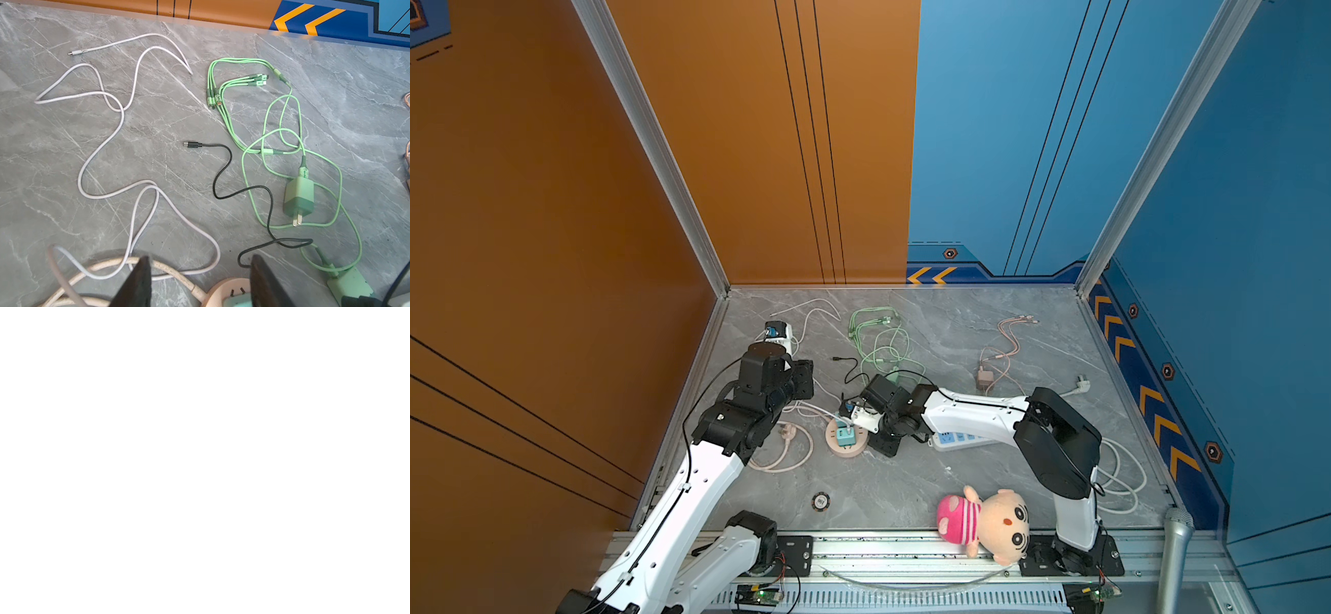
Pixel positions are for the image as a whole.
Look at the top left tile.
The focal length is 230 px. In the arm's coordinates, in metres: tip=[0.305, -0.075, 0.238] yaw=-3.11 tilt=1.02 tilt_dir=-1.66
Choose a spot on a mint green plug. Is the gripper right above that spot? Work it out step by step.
Mint green plug: at (298, 194)
Going straight down, the gripper lands at: (169, 277)
Offset right in the image: about 0.169 m
Offset up in the image: about 0.093 m
Image right, in the arm's axes = (cos(yaw), sin(yaw)) = (cos(-3.11), sin(-3.11)) = (-1.000, -0.032)
Image up, in the arm's axes = (-sin(yaw), cos(yaw)) = (0.032, -1.000)
Move = offset right * image right + offset up * image up = 0.169 * (-1.000, -0.032) + 0.093 * (0.032, -1.000) = (-0.166, -0.098) m
Goal = tip + move = (0.305, -0.075) + (-0.166, -0.098) = (0.139, -0.173) m
Distance to move = sqrt((-0.166)^2 + (-0.098)^2) = 0.193 m
Lined up (within 0.02 m)? 0.193 >= 0.02, so no
